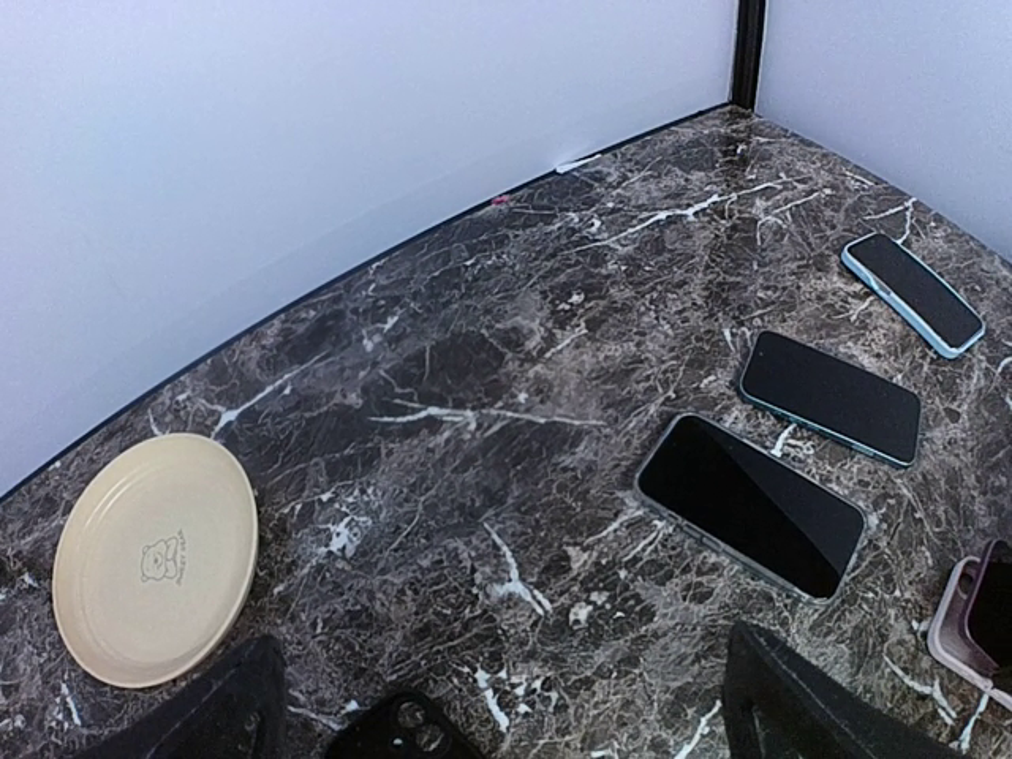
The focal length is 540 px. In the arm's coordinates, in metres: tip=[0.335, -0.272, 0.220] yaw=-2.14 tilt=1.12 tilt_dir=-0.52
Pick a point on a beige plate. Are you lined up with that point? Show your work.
Beige plate: pixel (155, 554)
Spot straight below the gripper: (549, 729)
Gap right in the picture: about -0.283 m
Gap up in the picture: about 0.104 m
Picture right, in the arm's axes = (cos(yaw), sin(yaw)) = (cos(-2.14), sin(-2.14)) = (-0.539, -0.842)
Picture up, in the arm's axes = (-sin(yaw), cos(yaw)) = (0.842, -0.539)
Move = gap right * picture right + gap up * picture up = -0.283 * (-0.539, -0.842) + 0.104 * (0.842, -0.539) = (0.240, 0.182) m
New position = tip + move = (0.335, -0.272) + (0.240, 0.182) = (0.575, -0.090) m
Length of the move = sqrt(0.240^2 + 0.182^2) = 0.301 m
Lined up (within 0.02 m)? 0.301 >= 0.02, so no
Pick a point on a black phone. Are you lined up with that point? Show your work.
Black phone: pixel (824, 394)
Spot straight below the gripper: (549, 729)
Gap right in the picture: about 0.214 m
Gap up in the picture: about 0.194 m
Picture right, in the arm's axes = (cos(yaw), sin(yaw)) = (cos(-2.14), sin(-2.14)) = (-0.539, -0.842)
Picture up, in the arm's axes = (-sin(yaw), cos(yaw)) = (0.842, -0.539)
Move = gap right * picture right + gap up * picture up = 0.214 * (-0.539, -0.842) + 0.194 * (0.842, -0.539) = (0.048, -0.285) m
New position = tip + move = (0.335, -0.272) + (0.048, -0.285) = (0.383, -0.557) m
Length of the move = sqrt(0.048^2 + (-0.285)^2) = 0.289 m
Lined up (within 0.02 m)? 0.289 >= 0.02, so no
